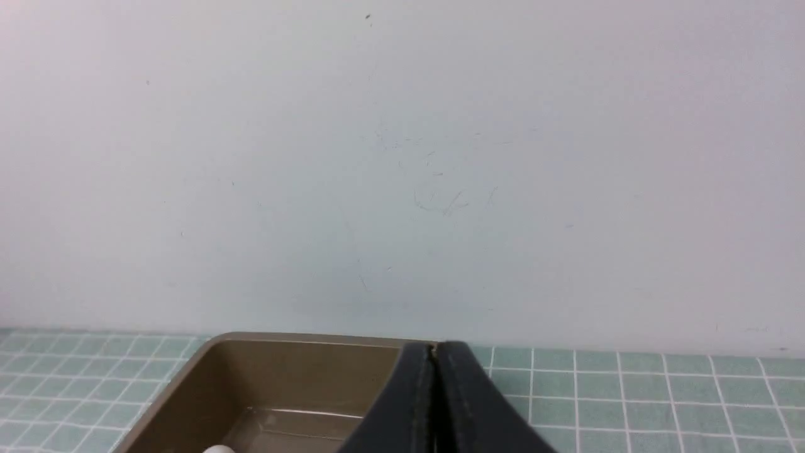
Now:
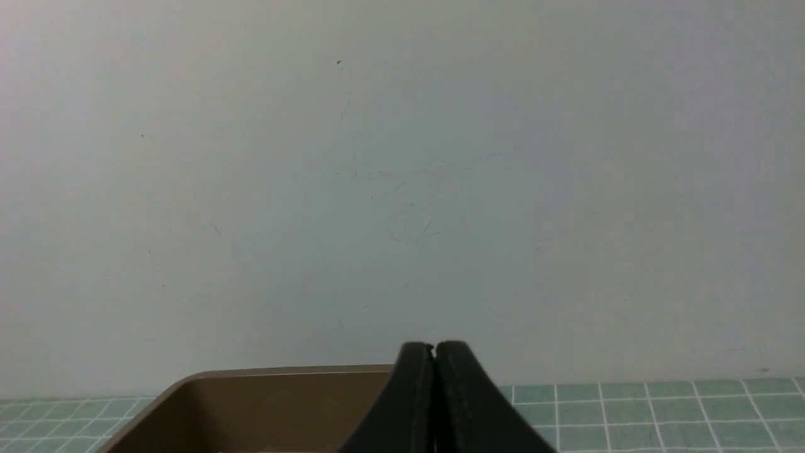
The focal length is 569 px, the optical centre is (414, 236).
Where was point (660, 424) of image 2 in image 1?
[677, 404]
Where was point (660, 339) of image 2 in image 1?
[685, 317]
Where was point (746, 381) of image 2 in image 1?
[763, 361]
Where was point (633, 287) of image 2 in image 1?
[665, 269]
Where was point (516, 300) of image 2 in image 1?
[543, 273]
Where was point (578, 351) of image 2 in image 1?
[601, 322]
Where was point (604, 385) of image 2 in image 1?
[622, 354]
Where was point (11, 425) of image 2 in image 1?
[40, 359]
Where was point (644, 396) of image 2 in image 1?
[662, 371]
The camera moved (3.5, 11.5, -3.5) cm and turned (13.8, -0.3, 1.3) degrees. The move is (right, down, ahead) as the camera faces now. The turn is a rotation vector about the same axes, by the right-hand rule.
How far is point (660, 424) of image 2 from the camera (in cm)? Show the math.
Same point in image 1: (677, 404)
Lens distortion: small
Without the rotation = (677, 404) rotated by (-13.8, 0.3, -1.3) degrees = (715, 561)
Parallax in y = 561 - 424 = 137 px
Pixels from centre = 561 - 236 = 325 px
Depth = (focal length * move down - pixels from centre * move ahead) / parallax = (569 * 11.5 - 325 * (-3.5)) / 137 = (6543.5 - (-1137.5)) / 137 = 7681 / 137 = 56.1 cm
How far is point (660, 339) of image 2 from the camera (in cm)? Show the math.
Same point in image 1: (685, 317)
Lens distortion: small
Without the rotation = (685, 317) rotated by (-13.8, 0.3, -1.3) degrees = (710, 458)
Parallax in y = 458 - 339 = 119 px
Pixels from centre = 458 - 236 = 222 px
Depth = (focal length * move down - pixels from centre * move ahead) / parallax = (569 * 11.5 - 222 * (-3.5)) / 119 = (6543.5 - (-777)) / 119 = 7320.5 / 119 = 61.5 cm
